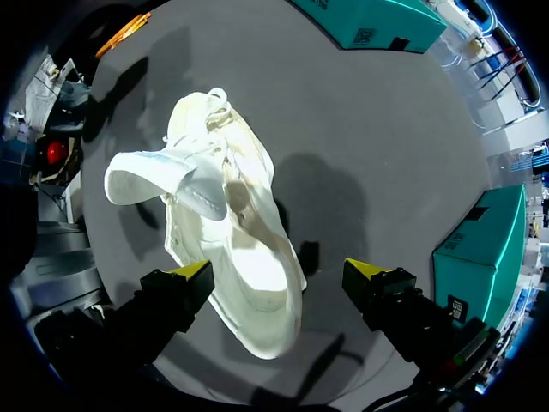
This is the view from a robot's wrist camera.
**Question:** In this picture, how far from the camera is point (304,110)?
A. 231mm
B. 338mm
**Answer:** A. 231mm

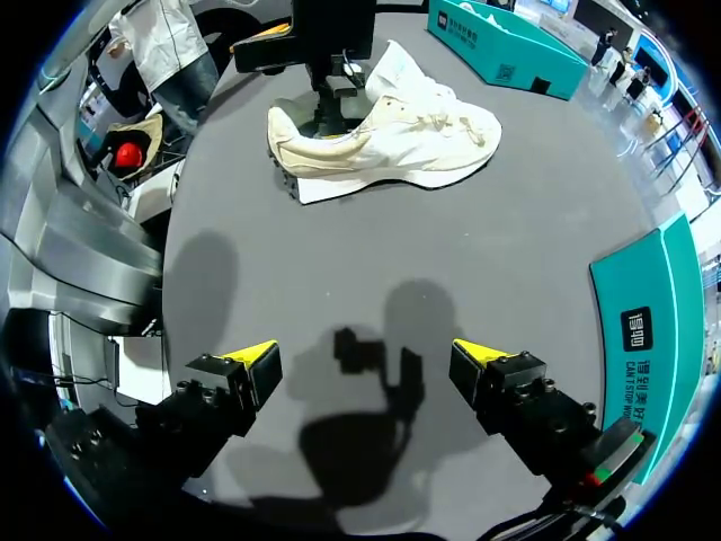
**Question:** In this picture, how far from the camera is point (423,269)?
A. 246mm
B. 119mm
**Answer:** A. 246mm

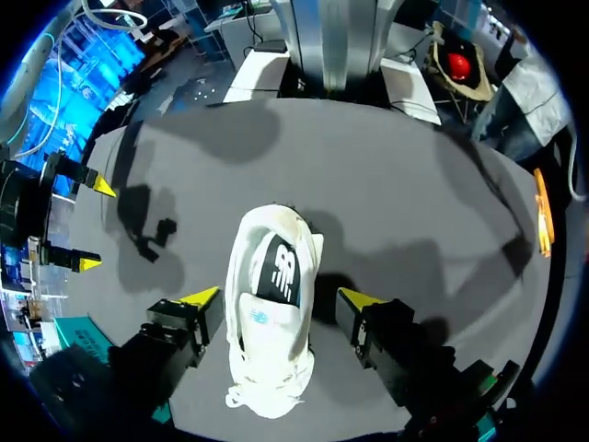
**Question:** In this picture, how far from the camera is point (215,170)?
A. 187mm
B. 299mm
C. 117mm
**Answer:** B. 299mm

